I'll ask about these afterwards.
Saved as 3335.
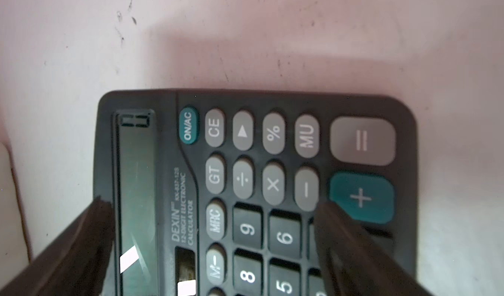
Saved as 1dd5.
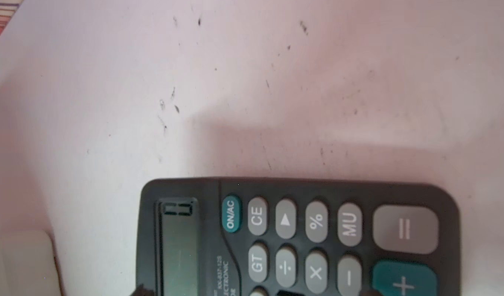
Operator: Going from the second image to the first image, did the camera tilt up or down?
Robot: Down
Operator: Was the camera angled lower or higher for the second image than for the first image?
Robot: Higher
